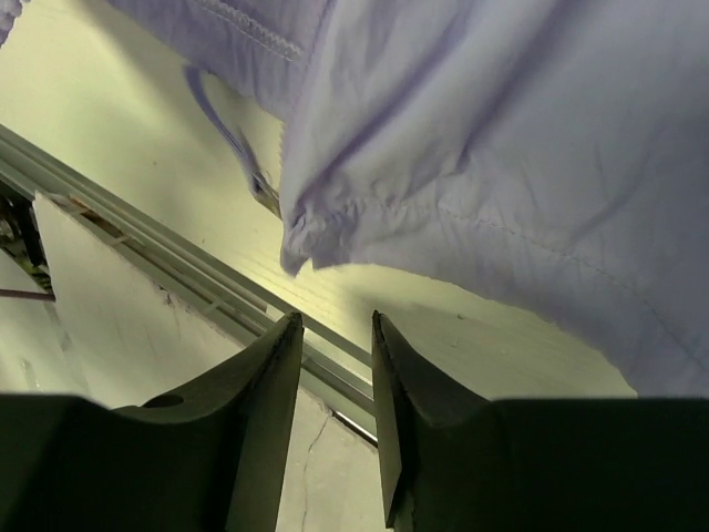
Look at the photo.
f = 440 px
Q1. Checking: how far is the metal rail located at (199, 288) from my camera right now, in inches?
A1. Estimated at 9.7 inches.

Q2. Checking: how far is the jacket located at (499, 144) from my camera right now, in inches?
A2. Estimated at 4.5 inches.

Q3. Checking: how far is pixel (422, 216) from my camera right now, in inches?
A3. Estimated at 5.4 inches.

Q4. Checking: how far is pixel (137, 40) from my camera right now, in inches?
A4. Estimated at 7.3 inches.

Q5. Checking: how far is pixel (265, 120) from my camera right now, in inches?
A5. Estimated at 6.4 inches.

Q6. Checking: how far is pixel (71, 365) from my camera right now, in inches?
A6. Estimated at 18.2 inches.

